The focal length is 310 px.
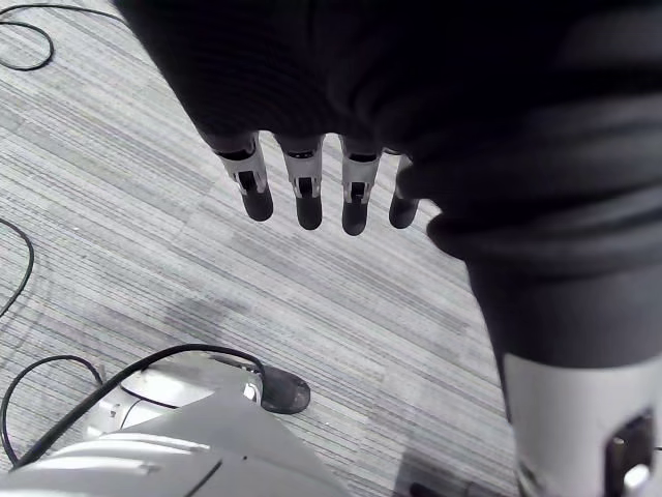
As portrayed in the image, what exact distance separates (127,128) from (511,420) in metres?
0.744

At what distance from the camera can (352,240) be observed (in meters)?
0.678

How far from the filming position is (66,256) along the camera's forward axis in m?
0.490

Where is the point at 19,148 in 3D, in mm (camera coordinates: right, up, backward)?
(-549, 192, -514)

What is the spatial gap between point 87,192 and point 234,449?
585 mm

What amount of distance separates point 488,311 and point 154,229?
610 mm

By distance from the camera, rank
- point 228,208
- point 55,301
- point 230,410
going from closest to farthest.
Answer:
point 230,410 → point 55,301 → point 228,208

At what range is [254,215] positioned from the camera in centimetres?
16.9

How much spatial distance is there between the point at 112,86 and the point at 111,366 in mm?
531

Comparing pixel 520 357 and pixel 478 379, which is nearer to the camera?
pixel 520 357

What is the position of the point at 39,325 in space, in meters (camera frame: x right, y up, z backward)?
(-0.444, -0.095, -0.450)

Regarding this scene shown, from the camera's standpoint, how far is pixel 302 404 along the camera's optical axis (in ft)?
1.742

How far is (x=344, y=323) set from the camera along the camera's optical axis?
2.008 feet

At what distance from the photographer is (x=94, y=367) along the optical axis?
45.8cm

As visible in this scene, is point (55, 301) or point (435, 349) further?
point (435, 349)

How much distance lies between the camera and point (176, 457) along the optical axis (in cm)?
12.0

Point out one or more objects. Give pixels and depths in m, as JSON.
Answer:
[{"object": "floor", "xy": [123, 208], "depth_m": 0.542}]

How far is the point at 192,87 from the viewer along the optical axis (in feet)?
0.242
